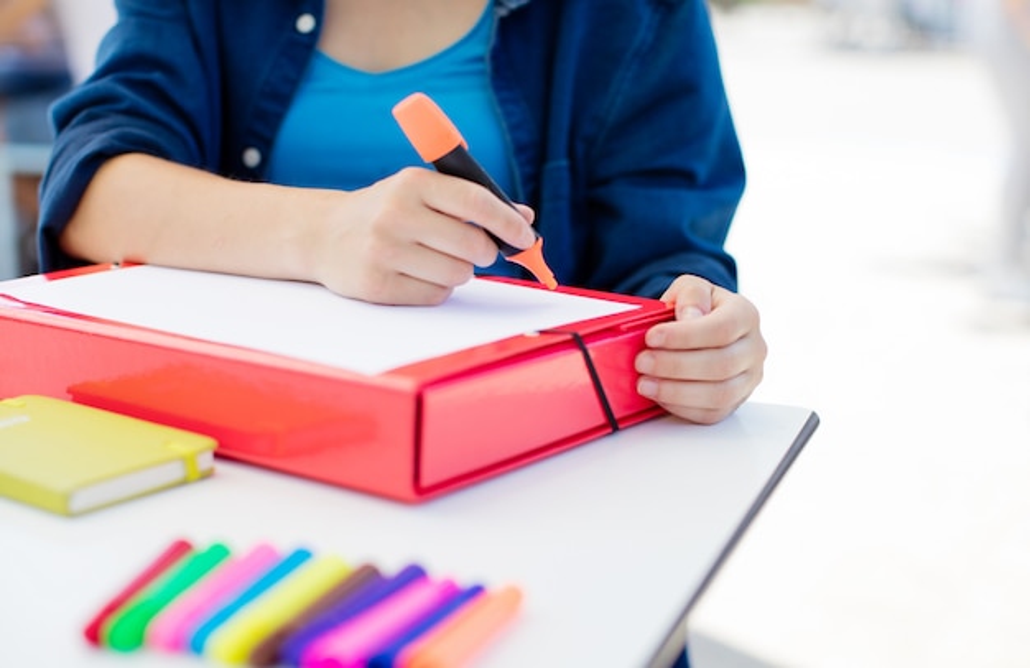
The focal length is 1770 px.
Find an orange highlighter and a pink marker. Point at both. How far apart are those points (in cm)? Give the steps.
Orange highlighter: at (464, 167), depth ≈ 114.2 cm
Pink marker: at (208, 599), depth ≈ 84.2 cm
Gap across the image ≈ 26.0 cm
Depth gap = 114.2 - 84.2 = 30.0 cm
Total distance = √(gap across the image² + depth gap²) = √(26.0² + 30.0²) = 39.7 cm
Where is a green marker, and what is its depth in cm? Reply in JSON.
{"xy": [158, 599], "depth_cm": 84.6}
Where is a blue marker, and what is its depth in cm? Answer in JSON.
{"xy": [247, 598], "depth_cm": 84.5}
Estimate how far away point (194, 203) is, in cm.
138.0
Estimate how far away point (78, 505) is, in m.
0.979
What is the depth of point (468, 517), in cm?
99.2
